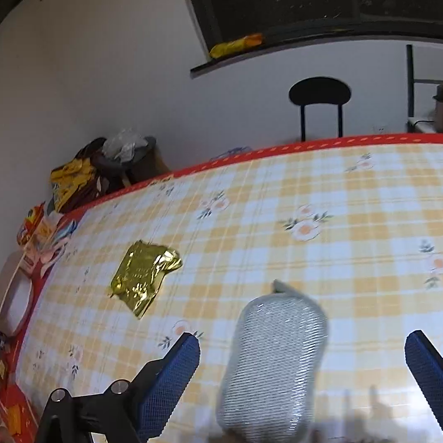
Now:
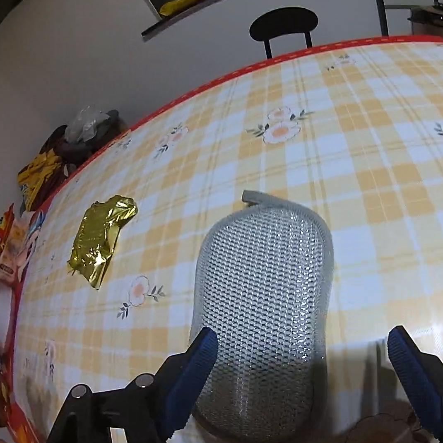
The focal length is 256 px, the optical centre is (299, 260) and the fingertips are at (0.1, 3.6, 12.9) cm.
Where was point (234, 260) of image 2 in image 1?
[262, 330]
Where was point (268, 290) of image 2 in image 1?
[282, 353]
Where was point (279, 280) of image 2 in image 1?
[290, 348]
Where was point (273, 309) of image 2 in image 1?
[284, 367]
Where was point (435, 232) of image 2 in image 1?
[397, 329]
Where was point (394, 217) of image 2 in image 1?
[372, 315]
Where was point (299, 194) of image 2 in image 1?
[312, 288]
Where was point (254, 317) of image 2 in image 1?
[270, 370]
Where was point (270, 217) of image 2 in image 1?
[290, 305]
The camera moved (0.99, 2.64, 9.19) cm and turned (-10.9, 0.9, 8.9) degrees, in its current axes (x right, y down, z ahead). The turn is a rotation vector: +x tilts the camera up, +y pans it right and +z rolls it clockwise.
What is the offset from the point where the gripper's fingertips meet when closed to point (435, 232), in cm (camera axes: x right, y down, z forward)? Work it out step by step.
In image 1: (397, 329)
Lens distortion: noticeable, but triangulation still works here
With the camera's turn undone = (397, 329) rotated by (10.9, -0.9, -8.9) degrees = (395, 264)
Shift in x = 395 - 435 = -40 px
Pixels from centre = 395 - 299 = 96 px
Depth = (focal length * move right - pixels from centre * move ahead) / shift = (256 * 0.99 - 96 * 9.19) / (-40) = (253.44 - 882.24) / (-40) = -628.8 / (-40) = 15.7 cm
Right of the camera: about 9.3 cm
Down from the camera: about -1.9 cm
From the fingertips = (right, down, depth) - fingertips = (9.3, -1.9, 15.7) - (0.1, 3.6, 12.9) = (9.2, -5.5, 2.8) cm
Between the fingers? no
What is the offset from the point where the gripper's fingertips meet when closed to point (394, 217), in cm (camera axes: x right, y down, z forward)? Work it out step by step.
In image 1: (372, 315)
Lens distortion: too large to triangulate
Depth by eye: about 16.5 cm
Right of the camera: about 6.5 cm
Down from the camera: about -3.0 cm
From the fingertips = (right, down, depth) - fingertips = (6.5, -3.0, 16.5) - (0.1, 3.6, 12.9) = (6.4, -6.6, 3.6) cm
Between the fingers? no
